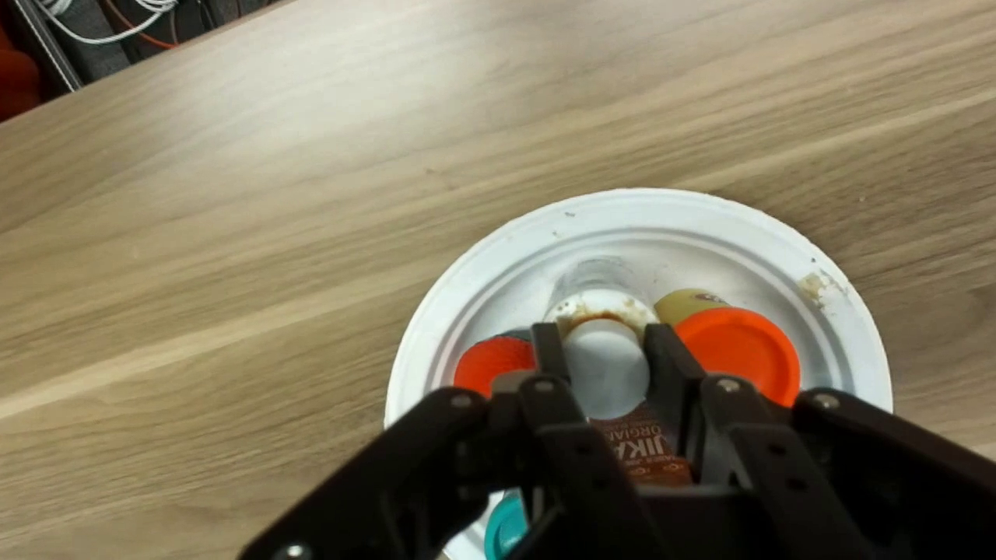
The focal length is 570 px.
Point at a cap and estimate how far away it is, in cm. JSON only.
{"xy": [738, 343], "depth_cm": 20.3}
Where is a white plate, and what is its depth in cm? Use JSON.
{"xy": [696, 242], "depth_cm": 23.5}
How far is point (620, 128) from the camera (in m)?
0.235
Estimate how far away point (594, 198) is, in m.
0.220
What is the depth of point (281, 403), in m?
0.288
